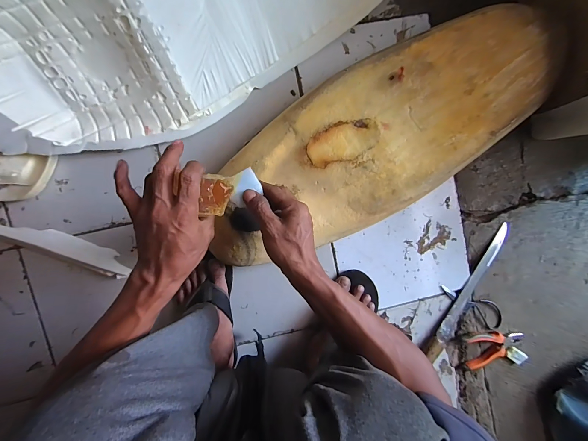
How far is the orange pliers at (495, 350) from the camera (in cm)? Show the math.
Edge pixels: (463, 364), (528, 356)
Physical size across the view ≈ 15.1 cm
Apparent size = √((528 − 463)² + (364 − 356)²) = 65 px
Focal length ≈ 290 px
Distance = focal length × physical size ÷ apparent size = 290 × 15.1 ÷ 65 = 67.4 cm
